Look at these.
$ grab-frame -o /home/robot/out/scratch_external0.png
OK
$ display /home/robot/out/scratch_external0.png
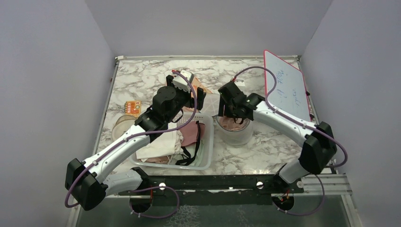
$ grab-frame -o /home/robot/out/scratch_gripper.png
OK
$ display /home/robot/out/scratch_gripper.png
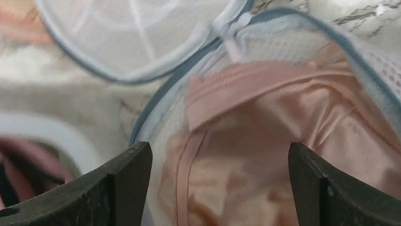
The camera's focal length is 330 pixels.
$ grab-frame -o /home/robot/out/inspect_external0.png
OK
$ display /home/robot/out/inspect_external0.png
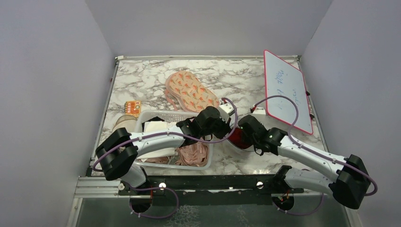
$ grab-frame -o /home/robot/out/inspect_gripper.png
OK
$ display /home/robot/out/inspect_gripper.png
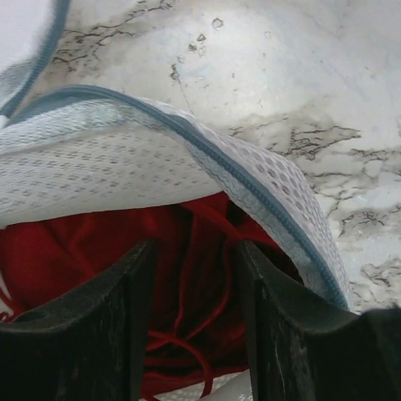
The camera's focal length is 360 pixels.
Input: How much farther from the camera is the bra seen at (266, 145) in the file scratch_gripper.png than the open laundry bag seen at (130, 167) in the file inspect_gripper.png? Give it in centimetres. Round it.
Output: 7 centimetres.
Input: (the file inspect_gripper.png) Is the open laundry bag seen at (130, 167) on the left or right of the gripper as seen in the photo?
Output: Left.
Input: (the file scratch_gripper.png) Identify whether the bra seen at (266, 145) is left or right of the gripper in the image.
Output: Right.
